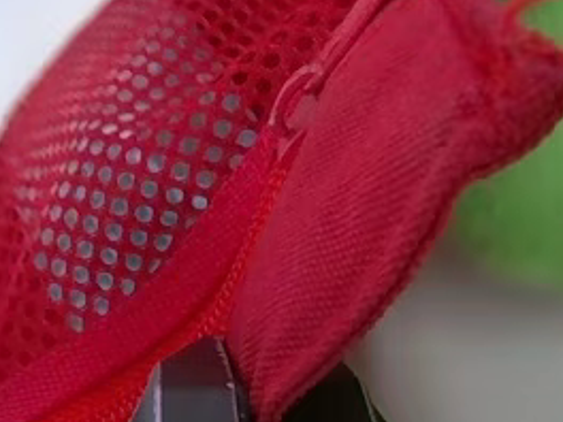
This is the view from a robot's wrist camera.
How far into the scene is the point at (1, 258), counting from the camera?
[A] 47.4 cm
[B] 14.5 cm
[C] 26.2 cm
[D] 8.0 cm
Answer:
[B] 14.5 cm
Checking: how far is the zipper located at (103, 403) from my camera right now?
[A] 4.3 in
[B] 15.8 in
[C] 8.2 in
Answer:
[A] 4.3 in
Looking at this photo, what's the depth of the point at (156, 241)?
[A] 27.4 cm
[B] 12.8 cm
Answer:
[B] 12.8 cm
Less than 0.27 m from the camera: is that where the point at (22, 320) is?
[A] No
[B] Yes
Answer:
[B] Yes
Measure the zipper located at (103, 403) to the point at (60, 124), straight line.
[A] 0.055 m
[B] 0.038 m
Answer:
[A] 0.055 m
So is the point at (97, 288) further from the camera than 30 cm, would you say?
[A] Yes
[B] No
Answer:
[B] No
